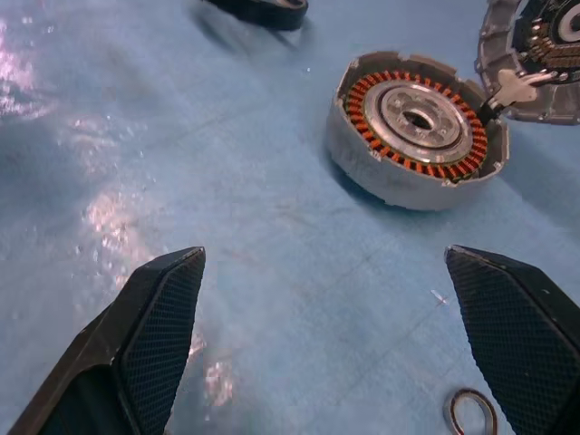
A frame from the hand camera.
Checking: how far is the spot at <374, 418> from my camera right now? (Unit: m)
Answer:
0.137 m.
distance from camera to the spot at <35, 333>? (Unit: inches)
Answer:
5.1 in.
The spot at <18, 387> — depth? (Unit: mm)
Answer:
120 mm.
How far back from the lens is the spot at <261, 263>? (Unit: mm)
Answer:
161 mm.
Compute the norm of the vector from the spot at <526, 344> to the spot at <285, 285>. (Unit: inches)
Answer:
3.9 in.
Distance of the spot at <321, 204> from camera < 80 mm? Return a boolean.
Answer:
False
